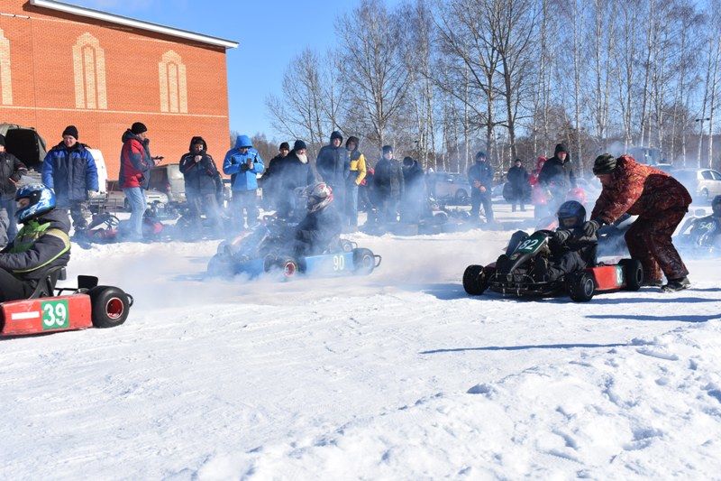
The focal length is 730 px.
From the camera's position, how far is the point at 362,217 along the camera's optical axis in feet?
57.3

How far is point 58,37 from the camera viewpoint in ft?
97.1

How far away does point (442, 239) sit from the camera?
12.8 m

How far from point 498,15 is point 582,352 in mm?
24347

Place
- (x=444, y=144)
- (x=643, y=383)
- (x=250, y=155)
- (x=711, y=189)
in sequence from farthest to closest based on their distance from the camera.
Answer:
(x=444, y=144) > (x=711, y=189) > (x=250, y=155) > (x=643, y=383)

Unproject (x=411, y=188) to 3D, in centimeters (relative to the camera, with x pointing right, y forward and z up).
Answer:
(108, 1548, 111)

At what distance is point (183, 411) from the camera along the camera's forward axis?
3410mm

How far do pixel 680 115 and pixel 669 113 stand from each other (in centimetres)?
107

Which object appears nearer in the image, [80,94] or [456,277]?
[456,277]

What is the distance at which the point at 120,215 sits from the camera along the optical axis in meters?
19.3

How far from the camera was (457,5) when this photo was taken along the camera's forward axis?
1067 inches

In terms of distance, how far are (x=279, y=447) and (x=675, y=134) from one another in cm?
3535

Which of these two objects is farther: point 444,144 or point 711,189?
point 444,144

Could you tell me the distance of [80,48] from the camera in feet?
99.4

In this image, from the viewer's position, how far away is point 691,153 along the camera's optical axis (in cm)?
4728

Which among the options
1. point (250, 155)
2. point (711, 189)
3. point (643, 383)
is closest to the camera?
point (643, 383)

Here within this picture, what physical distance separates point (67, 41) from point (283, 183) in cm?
2203

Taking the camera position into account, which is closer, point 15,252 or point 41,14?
point 15,252

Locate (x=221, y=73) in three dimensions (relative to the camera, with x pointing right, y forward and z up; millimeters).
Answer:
(-6701, 35188, 8024)

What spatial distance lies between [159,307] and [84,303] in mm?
1158

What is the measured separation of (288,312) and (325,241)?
2.80m

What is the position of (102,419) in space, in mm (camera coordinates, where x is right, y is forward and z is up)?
(-1186, 3357, -819)

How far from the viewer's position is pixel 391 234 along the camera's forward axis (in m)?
13.7
